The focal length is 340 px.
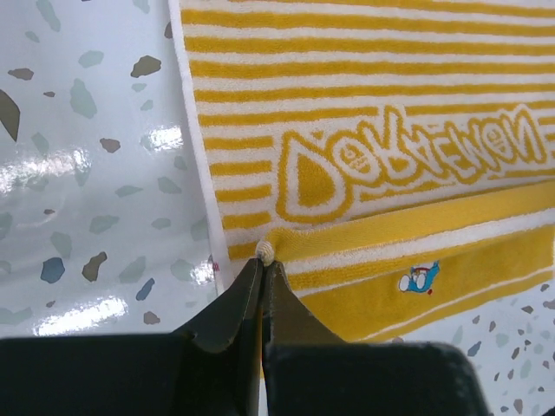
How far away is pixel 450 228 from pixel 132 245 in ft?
0.652

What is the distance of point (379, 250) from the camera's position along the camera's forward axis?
18.2 centimetres

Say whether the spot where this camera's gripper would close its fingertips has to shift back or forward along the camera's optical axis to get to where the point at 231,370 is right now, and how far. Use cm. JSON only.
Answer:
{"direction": "back", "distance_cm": 9.9}

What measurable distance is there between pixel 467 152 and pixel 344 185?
4.65 inches

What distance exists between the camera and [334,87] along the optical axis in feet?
0.778

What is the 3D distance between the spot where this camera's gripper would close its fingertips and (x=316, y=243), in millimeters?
29

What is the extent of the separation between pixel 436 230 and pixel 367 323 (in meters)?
0.101

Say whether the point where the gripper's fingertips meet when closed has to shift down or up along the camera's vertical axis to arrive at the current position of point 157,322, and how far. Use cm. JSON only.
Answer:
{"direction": "down", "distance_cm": 5.0}

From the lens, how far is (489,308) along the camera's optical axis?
328mm

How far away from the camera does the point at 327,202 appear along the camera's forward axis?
236 millimetres

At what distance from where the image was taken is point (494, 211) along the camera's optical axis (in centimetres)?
22.5

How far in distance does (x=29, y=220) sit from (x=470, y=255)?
32.6 centimetres

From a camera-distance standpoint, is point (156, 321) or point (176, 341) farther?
point (156, 321)

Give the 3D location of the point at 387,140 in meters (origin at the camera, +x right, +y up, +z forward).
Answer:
(0.078, 0.052, 0.253)

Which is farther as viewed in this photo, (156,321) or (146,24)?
(156,321)

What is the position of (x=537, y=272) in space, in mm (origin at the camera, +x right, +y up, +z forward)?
(253, -62, 333)

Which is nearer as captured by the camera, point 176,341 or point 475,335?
point 176,341

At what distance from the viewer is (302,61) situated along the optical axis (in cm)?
22.8

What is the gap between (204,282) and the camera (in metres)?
0.230

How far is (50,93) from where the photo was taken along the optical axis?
0.189 meters

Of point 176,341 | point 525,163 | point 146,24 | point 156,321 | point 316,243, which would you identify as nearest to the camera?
point 176,341

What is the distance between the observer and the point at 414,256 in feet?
0.654

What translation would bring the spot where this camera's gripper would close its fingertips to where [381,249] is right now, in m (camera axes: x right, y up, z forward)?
(0.061, 0.004, 0.034)

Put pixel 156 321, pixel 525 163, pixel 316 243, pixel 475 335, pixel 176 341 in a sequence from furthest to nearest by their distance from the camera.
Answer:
1. pixel 475 335
2. pixel 525 163
3. pixel 156 321
4. pixel 316 243
5. pixel 176 341

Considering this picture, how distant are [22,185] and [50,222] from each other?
0.082ft

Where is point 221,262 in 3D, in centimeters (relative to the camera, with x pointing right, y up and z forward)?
(-3.8, -3.2, 20.9)

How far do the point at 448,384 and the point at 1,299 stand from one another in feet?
0.792
